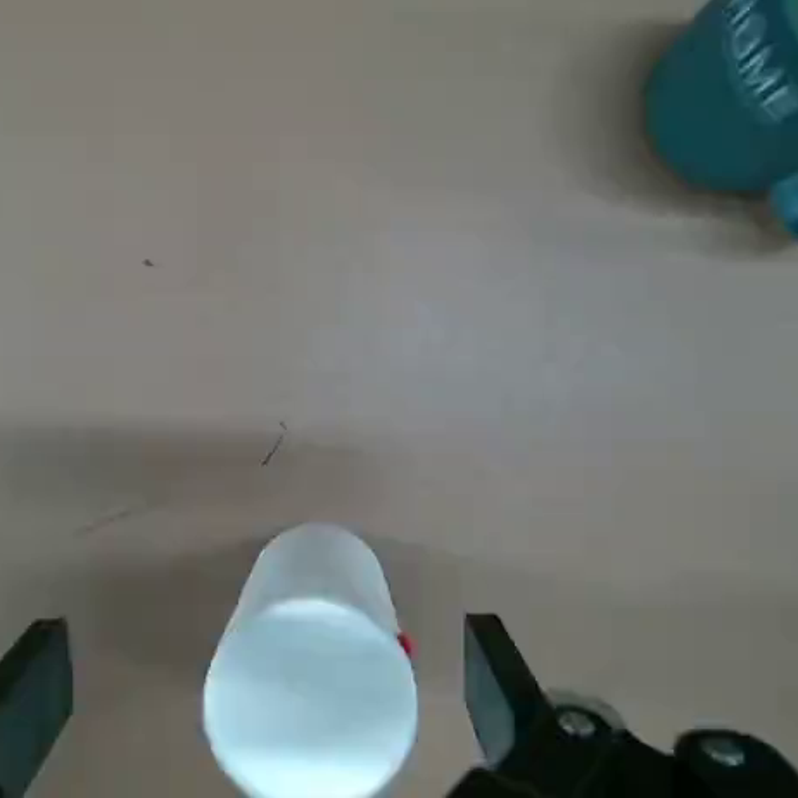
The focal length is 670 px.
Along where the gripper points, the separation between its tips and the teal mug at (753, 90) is 0.082 m.
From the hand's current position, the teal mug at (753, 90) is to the right.
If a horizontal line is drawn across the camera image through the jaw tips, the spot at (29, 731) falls below it.
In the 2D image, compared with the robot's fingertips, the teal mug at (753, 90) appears higher.
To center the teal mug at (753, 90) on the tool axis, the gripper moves 0.156 m right and 0.144 m up.
